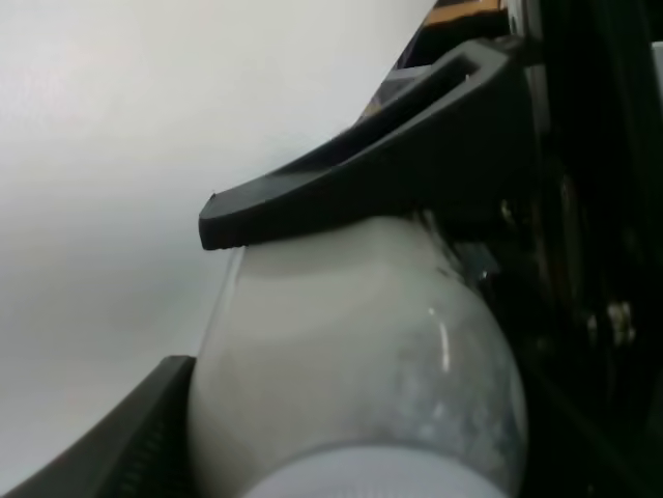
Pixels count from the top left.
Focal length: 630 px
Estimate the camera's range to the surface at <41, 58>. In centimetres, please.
Approx. 32.7 cm.
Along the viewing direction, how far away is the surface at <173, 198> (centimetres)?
Approx. 39.8 cm.
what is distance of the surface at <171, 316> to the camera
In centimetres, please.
Approx. 40.2 cm.
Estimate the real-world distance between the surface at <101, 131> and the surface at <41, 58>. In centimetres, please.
Approx. 4.7 cm.
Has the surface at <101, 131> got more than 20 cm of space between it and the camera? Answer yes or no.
Yes.
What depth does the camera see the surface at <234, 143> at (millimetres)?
Approx. 436 mm.
